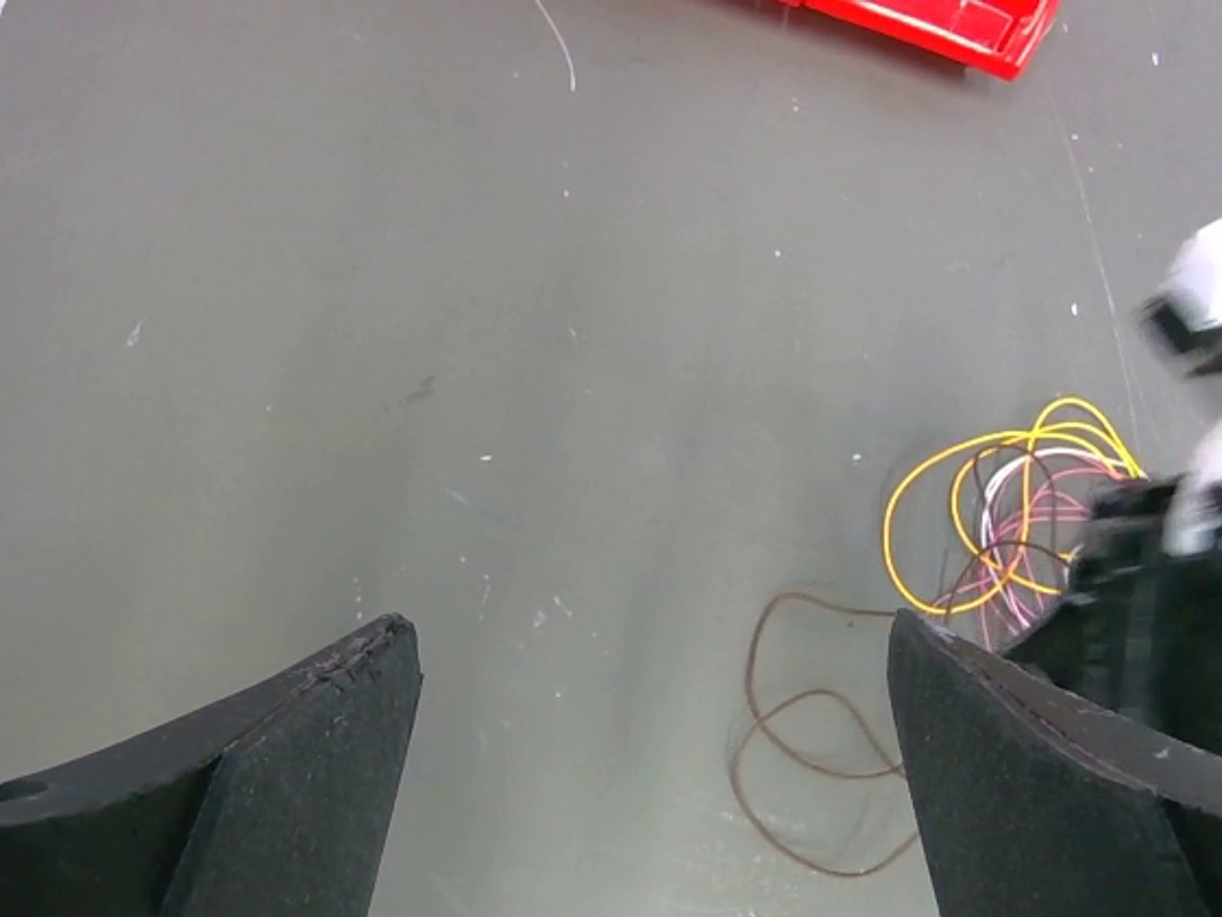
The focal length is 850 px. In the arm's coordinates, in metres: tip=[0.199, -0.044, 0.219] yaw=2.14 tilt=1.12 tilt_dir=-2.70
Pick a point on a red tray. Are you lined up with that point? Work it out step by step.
Red tray: pixel (994, 38)
Spot straight below the gripper: (526, 688)
Error right in the image ≈ 0.218 m
Error up in the image ≈ 0.324 m
Image right, in the arm's axes = (cos(yaw), sin(yaw)) = (cos(2.14), sin(2.14)) = (-0.539, 0.842)
Image up, in the arm's axes = (-sin(yaw), cos(yaw)) = (-0.842, -0.539)
Move = error right * image right + error up * image up = 0.218 * (-0.539, 0.842) + 0.324 * (-0.842, -0.539) = (-0.390, 0.009) m
Target = tip + move = (0.199, -0.044) + (-0.390, 0.009) = (-0.191, -0.035) m
Length of the move = sqrt((-0.390)^2 + 0.009^2) = 0.390 m
Lined up (within 0.02 m)? 0.390 >= 0.02, so no
